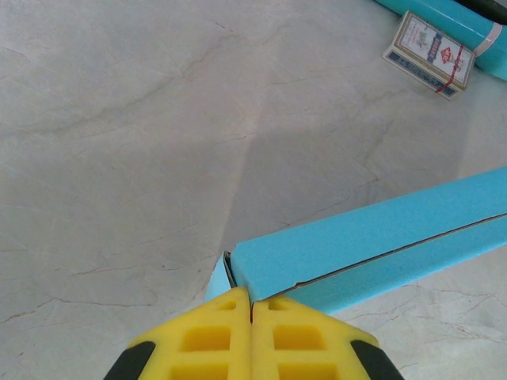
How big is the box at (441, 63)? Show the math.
Physical size ~ 8.8 cm
Edges: (396, 34), (468, 80)
Size in the image = sqrt((468 - 396)**2 + (80 - 34)**2) = 85 px
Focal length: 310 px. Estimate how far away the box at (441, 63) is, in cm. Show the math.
Depth = focal length * physical size / size in the image = 310 * 8.8 / 85 = 32.1 cm
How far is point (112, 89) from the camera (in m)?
0.24
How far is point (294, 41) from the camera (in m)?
0.30
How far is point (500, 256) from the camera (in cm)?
28.4
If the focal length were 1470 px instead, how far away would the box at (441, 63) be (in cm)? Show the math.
Depth = focal length * physical size / size in the image = 1470 * 8.8 / 85 = 152.2 cm
